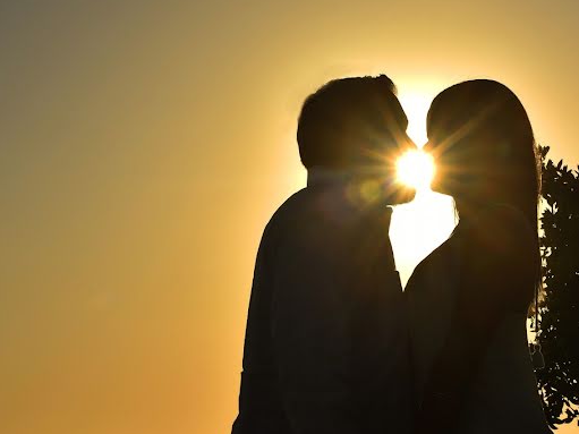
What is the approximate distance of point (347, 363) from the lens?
367 cm

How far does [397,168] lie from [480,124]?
1.36ft

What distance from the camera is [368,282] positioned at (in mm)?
3817

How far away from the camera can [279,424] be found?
12.5ft

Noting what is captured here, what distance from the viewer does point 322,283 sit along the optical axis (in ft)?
12.2

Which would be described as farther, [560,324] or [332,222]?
[560,324]

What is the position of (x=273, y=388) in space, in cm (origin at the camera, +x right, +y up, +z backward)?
(-5, -59, -385)

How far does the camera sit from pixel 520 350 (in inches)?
159

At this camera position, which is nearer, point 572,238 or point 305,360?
point 305,360

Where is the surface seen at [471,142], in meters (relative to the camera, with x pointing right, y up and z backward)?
(0.69, 0.28, -4.24)

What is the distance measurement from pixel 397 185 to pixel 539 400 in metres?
0.97

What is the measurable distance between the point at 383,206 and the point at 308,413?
79 centimetres

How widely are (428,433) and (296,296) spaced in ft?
2.14

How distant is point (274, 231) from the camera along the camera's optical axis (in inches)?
156

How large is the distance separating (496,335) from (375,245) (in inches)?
22.3

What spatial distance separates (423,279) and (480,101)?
2.34ft

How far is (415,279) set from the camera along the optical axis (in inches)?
166

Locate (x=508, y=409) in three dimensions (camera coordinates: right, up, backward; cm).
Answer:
(77, -68, -391)

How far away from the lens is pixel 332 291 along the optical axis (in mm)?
3705

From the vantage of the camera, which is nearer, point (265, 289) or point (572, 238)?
point (265, 289)

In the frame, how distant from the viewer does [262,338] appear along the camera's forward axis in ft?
12.9
